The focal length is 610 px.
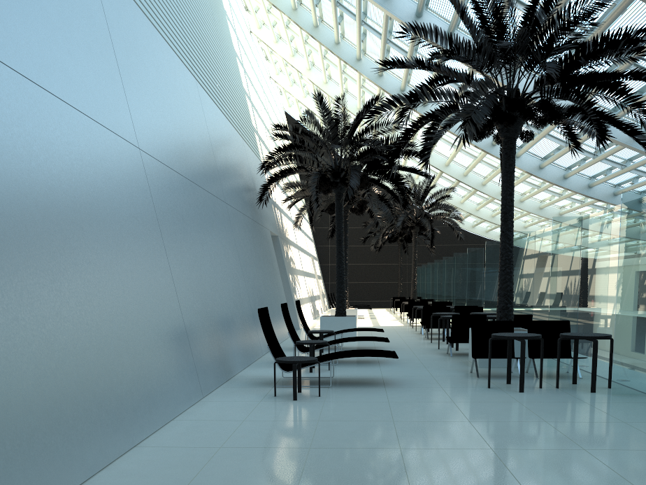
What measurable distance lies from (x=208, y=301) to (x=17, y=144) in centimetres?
487

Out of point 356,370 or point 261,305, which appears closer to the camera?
point 356,370

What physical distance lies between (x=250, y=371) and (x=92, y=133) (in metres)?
5.10

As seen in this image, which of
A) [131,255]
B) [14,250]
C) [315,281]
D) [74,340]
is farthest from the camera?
[315,281]

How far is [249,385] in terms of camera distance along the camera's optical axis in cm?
894

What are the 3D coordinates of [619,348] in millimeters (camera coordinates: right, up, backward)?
(3907, -1380, -7874)

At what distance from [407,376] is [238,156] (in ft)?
29.2

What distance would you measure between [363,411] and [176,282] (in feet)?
10.0

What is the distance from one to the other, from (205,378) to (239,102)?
42.6 feet

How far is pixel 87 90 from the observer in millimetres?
6883

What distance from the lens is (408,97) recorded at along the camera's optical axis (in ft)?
38.3

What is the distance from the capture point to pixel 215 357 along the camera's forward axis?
904cm

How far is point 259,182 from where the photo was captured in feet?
64.5

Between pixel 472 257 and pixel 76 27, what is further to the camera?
pixel 472 257

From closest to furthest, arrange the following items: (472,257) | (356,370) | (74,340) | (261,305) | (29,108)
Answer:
(74,340) → (29,108) → (356,370) → (261,305) → (472,257)

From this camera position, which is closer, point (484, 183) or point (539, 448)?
point (539, 448)

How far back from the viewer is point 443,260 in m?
25.0

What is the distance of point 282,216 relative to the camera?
24.3 meters

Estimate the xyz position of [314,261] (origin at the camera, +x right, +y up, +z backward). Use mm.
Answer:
(-524, -1161, -37166)

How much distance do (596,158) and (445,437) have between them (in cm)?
1660

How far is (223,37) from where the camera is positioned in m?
19.7

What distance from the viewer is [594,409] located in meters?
6.95

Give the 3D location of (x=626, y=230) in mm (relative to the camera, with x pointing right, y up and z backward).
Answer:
(3906, 145, -7986)
